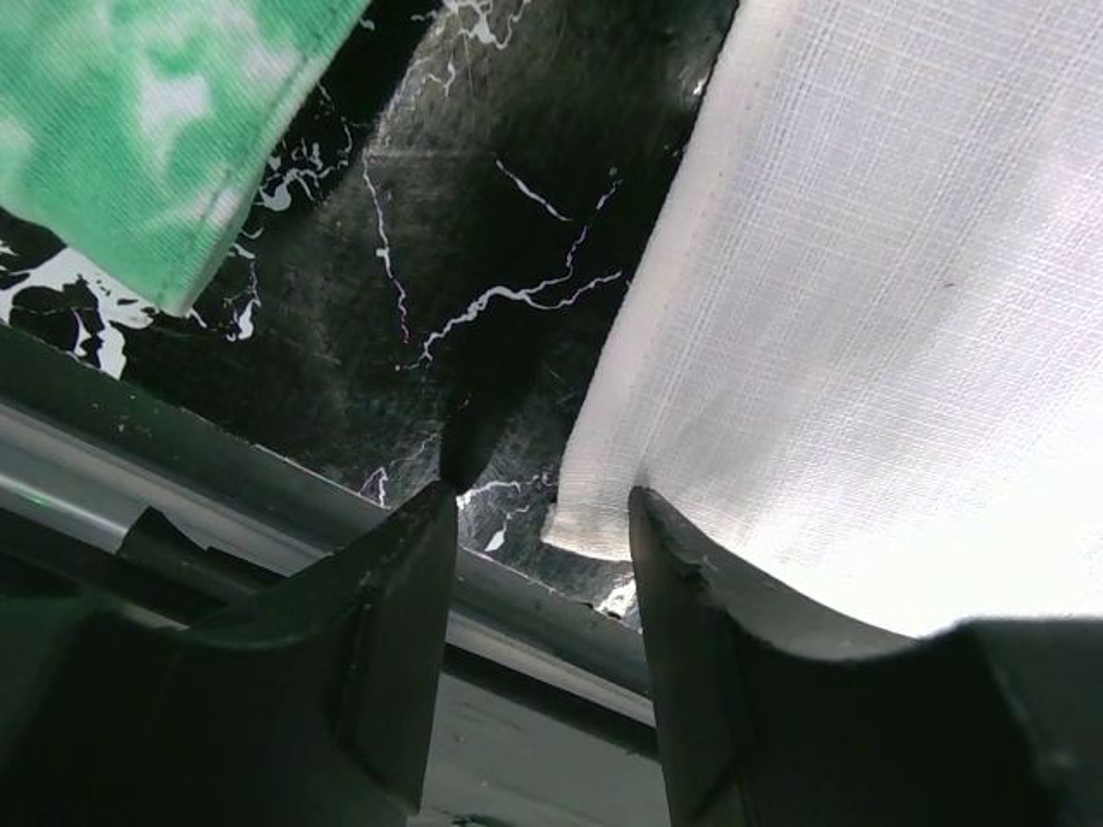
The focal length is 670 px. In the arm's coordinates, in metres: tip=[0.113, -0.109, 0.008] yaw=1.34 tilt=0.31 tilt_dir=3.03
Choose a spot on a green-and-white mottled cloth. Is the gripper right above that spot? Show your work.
Green-and-white mottled cloth: at (147, 111)
Spot straight below the gripper: (546, 499)
Offset right in the image ≈ -0.048 m
Offset up in the image ≈ 0.083 m
Image right, in the arm's axes = (cos(yaw), sin(yaw)) = (cos(1.34), sin(1.34)) = (0.229, 0.973)
Image up, in the arm's axes = (-sin(yaw), cos(yaw)) = (-0.973, 0.229)
Move = offset right × image right + offset up × image up = -0.048 × (0.229, 0.973) + 0.083 × (-0.973, 0.229) = (-0.092, -0.028) m
Target = tip + move = (0.113, -0.109) + (-0.092, -0.028) = (0.021, -0.137) m
Length of the move = √((-0.092)² + (-0.028)²) = 0.096 m
Lined up (within 0.02 m)? 0.096 ≥ 0.02, so no
